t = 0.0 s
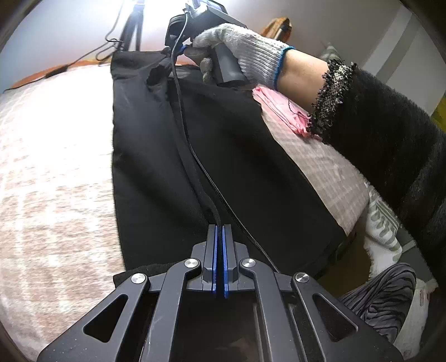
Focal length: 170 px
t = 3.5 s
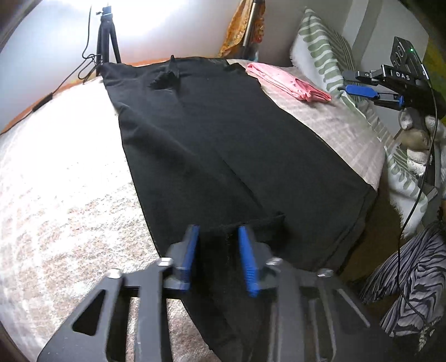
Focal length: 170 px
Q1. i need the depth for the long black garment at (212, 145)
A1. 178 millimetres.

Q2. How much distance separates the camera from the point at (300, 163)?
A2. 188 millimetres.

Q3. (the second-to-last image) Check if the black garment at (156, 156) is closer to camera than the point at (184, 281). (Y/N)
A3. N.

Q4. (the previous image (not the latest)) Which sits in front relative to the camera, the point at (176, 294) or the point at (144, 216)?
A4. The point at (176, 294).

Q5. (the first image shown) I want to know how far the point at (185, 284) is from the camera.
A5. 65 millimetres.

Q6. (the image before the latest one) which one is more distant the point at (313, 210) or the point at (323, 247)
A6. The point at (313, 210).

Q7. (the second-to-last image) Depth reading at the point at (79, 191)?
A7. 118 millimetres.

